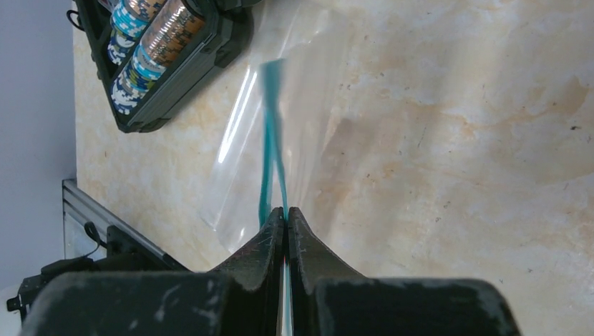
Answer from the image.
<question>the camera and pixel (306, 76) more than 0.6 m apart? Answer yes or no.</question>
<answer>no</answer>
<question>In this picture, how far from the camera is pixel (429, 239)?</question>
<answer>~0.229 m</answer>
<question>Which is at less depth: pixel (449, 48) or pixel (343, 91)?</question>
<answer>pixel (449, 48)</answer>
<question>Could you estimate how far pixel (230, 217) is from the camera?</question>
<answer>~0.353 m</answer>
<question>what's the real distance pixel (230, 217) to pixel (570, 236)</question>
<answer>~0.293 m</answer>
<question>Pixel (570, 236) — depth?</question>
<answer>~0.182 m</answer>
